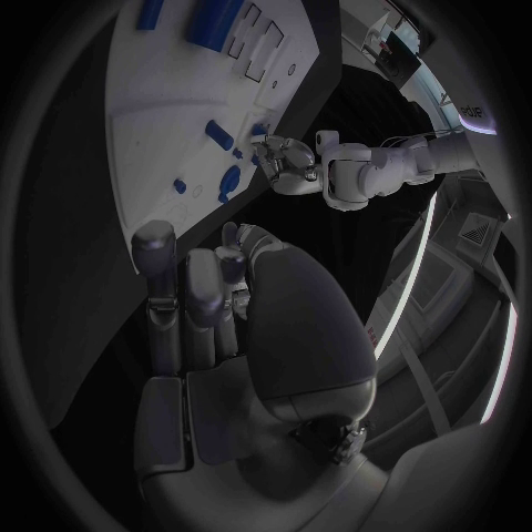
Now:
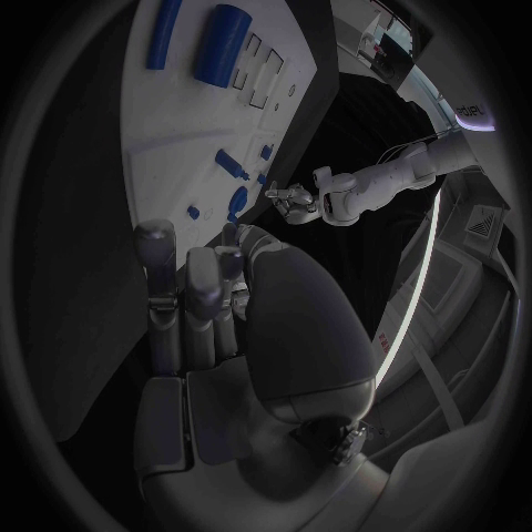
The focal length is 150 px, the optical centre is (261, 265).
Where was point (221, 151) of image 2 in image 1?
[212, 122]
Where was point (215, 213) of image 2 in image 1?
[205, 191]
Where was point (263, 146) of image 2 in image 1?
[258, 125]
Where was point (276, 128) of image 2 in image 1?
[273, 107]
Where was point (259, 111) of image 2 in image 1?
[256, 85]
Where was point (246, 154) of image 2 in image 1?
[240, 130]
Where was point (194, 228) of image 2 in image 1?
[182, 205]
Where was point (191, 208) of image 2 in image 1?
[177, 182]
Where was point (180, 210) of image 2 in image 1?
[166, 183]
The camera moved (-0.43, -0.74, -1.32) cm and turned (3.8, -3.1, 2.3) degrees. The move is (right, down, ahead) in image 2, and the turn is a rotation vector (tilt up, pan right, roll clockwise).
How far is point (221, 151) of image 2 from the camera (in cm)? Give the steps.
Same point in image 1: (212, 122)
Lens distortion: too large to triangulate
Depth ≈ 16.4 cm
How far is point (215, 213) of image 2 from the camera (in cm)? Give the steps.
Same point in image 1: (205, 191)
Lens distortion: too large to triangulate
Depth ≈ 29.0 cm
